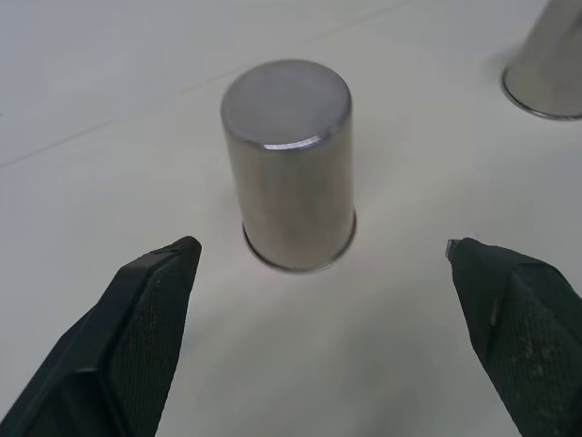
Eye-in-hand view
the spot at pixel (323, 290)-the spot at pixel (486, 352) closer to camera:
the spot at pixel (486, 352)
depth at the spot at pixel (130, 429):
61 millimeters
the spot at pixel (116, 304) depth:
65 millimeters
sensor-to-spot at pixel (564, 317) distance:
60 millimeters
